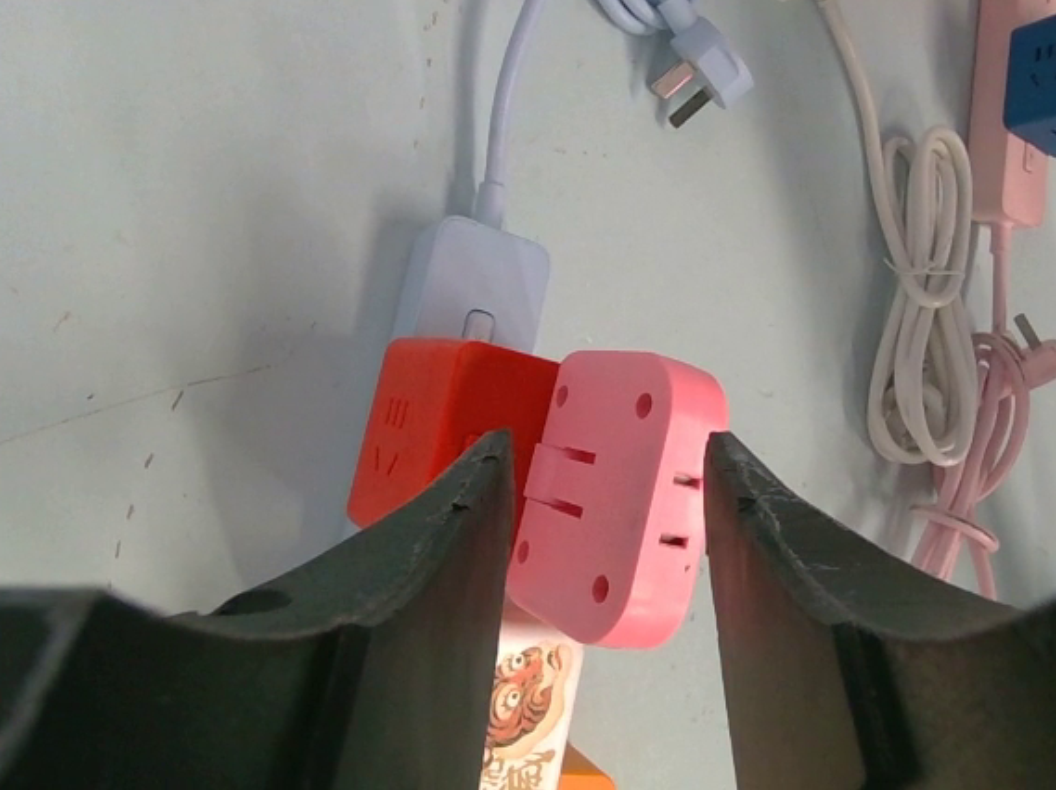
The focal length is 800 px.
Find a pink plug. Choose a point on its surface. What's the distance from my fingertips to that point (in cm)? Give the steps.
Where the fingertips would meet: pixel (607, 450), depth ≈ 14.9 cm
Pink plug: pixel (602, 577), depth ≈ 17.1 cm
Forward = object depth − fingertip depth = 17.1 − 14.9 = 2.2 cm
Right of the fingertips ≈ -0.1 cm
Down from the fingertips ≈ 3.0 cm
Distance = √(forward² + right² + down²) = √(2.2² + (-0.1)² + 3.0²) = 3.7 cm
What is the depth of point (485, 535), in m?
0.110
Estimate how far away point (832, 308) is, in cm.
40.2
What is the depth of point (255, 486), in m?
0.254
